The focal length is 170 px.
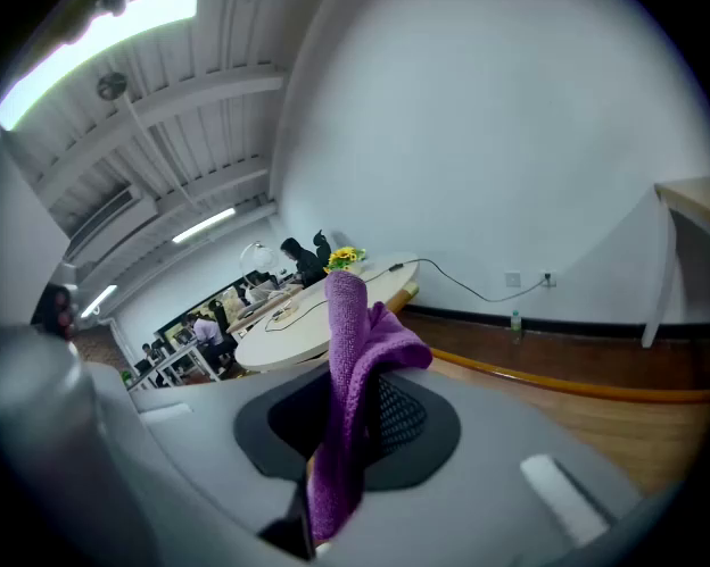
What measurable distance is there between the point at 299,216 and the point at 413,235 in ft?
7.15

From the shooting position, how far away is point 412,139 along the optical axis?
74.9cm

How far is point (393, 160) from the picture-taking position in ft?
3.05

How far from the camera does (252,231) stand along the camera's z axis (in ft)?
12.26

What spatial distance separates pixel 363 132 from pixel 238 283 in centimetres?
409.6

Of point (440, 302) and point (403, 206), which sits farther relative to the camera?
point (440, 302)

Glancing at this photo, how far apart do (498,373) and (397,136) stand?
3.823ft

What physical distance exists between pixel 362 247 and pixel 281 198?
224.2 centimetres

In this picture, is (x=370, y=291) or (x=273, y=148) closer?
(x=370, y=291)

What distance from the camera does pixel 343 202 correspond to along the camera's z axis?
61.97 inches

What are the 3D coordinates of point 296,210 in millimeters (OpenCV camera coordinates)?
(-989, -1221, 2669)

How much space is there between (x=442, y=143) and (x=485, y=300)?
0.94 metres

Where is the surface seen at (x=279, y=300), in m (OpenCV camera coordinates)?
(-0.670, 0.154, 1.450)

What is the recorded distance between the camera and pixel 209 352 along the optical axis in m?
2.10

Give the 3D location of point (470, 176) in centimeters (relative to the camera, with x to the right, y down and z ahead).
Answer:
(55.9, -51.5, 65.1)

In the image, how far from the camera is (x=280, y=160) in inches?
82.45

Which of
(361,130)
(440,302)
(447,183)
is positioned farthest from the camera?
(440,302)

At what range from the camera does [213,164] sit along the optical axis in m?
1.77

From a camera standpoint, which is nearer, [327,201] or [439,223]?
[439,223]

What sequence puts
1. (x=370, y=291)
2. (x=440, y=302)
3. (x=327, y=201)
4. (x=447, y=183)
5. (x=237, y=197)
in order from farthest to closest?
(x=237, y=197) > (x=327, y=201) > (x=440, y=302) > (x=447, y=183) > (x=370, y=291)

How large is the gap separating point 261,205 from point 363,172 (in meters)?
3.48

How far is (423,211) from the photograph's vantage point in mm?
982

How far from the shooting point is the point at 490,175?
57.1cm
